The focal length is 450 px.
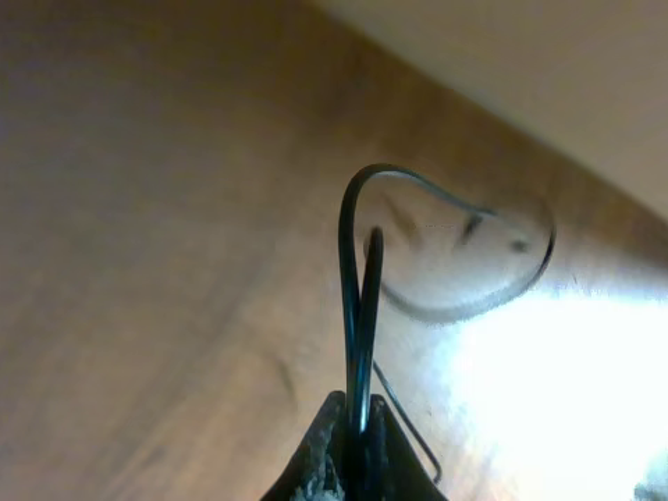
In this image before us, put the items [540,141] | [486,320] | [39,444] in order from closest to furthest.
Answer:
[39,444], [486,320], [540,141]

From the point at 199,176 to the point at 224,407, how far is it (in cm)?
18.2

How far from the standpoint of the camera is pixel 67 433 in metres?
0.33

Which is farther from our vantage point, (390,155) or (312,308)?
(390,155)

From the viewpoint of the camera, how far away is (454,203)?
15.72 inches

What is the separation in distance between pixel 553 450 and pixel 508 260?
0.17 metres

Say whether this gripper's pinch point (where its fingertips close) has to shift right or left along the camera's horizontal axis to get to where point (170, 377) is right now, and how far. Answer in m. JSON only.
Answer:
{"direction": "left", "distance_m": 0.127}

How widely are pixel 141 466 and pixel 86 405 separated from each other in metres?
0.06

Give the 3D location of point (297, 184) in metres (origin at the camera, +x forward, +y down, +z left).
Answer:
(0.381, -0.055, 0.030)

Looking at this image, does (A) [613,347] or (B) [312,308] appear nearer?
(B) [312,308]

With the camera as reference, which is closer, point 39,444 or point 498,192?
point 39,444

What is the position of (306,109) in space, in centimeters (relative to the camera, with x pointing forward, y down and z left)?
(39.2, -12.2, 2.3)

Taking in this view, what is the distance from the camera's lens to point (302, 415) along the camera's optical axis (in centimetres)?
35.5

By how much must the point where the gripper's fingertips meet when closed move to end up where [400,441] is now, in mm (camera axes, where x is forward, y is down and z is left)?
(-25, -5, -5)

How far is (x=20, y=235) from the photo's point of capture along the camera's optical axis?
0.35 metres

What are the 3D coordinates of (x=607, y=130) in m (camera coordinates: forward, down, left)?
(0.352, -0.098, -0.222)

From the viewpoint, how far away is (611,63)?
29.4 centimetres

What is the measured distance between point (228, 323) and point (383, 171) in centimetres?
18.1

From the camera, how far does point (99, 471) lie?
0.33 metres

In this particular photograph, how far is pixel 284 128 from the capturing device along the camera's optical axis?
0.39m

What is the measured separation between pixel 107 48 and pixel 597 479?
55.5 centimetres

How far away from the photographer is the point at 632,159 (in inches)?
14.45

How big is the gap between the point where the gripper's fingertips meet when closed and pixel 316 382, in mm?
275

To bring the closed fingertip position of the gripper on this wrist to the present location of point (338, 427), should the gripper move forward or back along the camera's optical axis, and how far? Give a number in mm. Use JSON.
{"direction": "back", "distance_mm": 19}

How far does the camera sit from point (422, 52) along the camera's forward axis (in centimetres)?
38.5

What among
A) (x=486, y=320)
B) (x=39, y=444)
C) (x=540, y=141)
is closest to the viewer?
(x=39, y=444)

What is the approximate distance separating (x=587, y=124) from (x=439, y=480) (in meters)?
0.32
